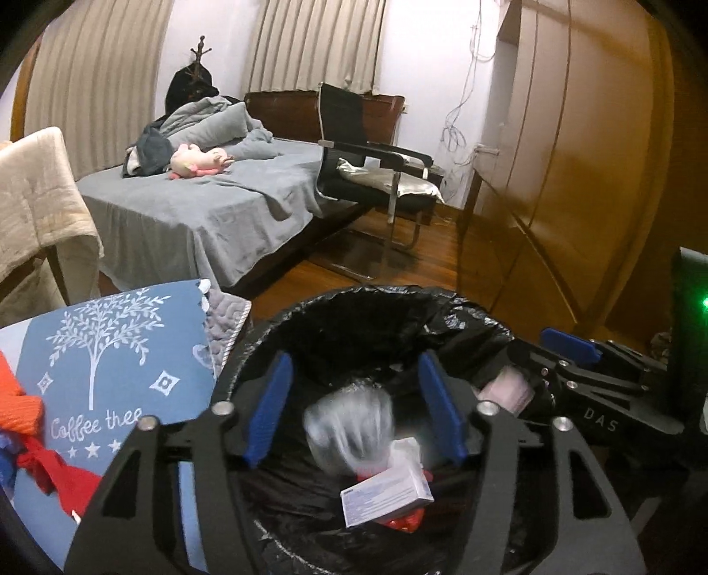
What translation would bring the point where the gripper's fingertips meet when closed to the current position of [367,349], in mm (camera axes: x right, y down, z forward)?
(14, 43, 228)

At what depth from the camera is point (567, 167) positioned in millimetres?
370

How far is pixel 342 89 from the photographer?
1.118 metres

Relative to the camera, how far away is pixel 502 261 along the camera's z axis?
2.346 feet

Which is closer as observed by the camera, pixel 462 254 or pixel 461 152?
pixel 462 254

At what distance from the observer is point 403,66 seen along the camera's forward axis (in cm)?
182.7

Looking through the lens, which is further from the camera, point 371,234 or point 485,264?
point 371,234

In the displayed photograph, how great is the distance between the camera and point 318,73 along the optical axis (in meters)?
2.001

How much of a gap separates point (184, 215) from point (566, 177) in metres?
0.948

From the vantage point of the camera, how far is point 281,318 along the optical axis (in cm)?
27.9

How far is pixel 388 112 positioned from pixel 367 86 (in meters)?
0.337

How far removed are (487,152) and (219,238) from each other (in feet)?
5.153

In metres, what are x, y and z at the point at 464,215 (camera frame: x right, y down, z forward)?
(0.830, -0.577, 1.926)

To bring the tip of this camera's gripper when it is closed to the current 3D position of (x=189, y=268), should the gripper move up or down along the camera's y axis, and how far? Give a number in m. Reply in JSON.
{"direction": "up", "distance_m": 0.099}

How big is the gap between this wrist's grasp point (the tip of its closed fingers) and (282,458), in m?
0.175

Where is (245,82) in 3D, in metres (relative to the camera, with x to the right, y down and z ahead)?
(-1.256, -2.366, 2.226)

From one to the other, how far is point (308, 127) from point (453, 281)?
80.94 inches

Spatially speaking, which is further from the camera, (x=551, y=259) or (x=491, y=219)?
(x=491, y=219)

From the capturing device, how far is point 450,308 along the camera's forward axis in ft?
1.060

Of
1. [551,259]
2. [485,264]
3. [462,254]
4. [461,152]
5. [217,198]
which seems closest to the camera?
[551,259]

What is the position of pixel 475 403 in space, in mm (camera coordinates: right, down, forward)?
(40, 38, 79)

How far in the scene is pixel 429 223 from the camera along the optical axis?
2.247m

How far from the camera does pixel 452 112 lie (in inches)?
76.19

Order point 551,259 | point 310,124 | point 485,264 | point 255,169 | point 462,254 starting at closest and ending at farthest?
1. point 551,259
2. point 485,264
3. point 255,169
4. point 462,254
5. point 310,124

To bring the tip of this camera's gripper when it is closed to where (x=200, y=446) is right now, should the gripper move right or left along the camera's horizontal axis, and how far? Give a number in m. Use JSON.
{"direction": "left", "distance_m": 0.041}

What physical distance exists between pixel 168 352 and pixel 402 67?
8.916ft

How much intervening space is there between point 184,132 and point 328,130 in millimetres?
901
